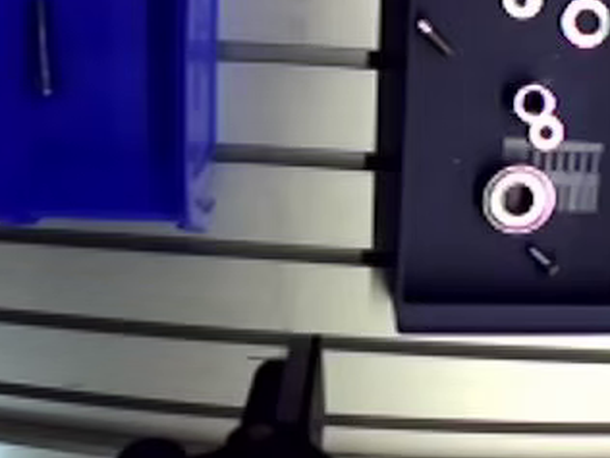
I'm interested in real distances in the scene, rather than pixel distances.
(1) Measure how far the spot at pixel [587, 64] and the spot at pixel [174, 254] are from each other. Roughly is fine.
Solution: 23 cm
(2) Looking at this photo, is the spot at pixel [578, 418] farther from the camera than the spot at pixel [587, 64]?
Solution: yes
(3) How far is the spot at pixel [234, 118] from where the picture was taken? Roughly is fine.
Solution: 35 cm
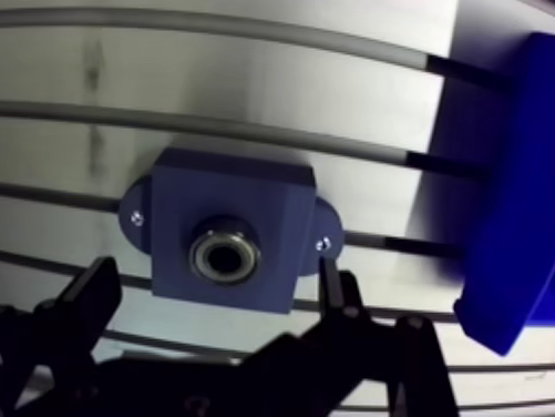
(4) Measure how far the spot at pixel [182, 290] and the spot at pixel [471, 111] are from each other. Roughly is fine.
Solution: 17 cm
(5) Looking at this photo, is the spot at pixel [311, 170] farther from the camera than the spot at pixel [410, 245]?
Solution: no
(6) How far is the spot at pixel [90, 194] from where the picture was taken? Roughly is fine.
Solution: 22 cm
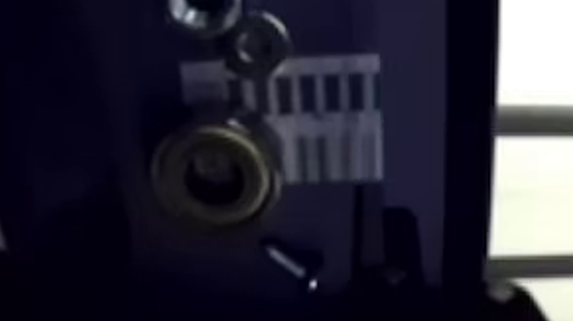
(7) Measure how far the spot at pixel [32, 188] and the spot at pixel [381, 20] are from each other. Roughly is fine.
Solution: 11 cm
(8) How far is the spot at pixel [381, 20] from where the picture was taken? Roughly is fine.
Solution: 18 cm
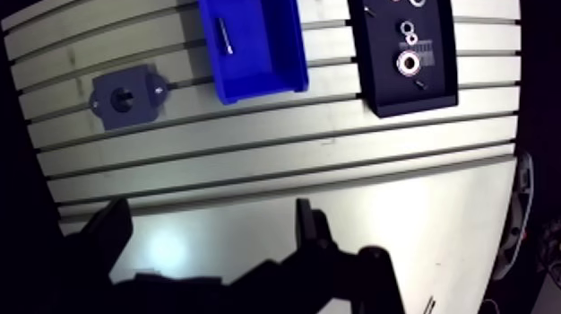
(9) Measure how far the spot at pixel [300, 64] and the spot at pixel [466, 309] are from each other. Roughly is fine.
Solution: 64 cm
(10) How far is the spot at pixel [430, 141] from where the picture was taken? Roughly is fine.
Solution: 48 cm
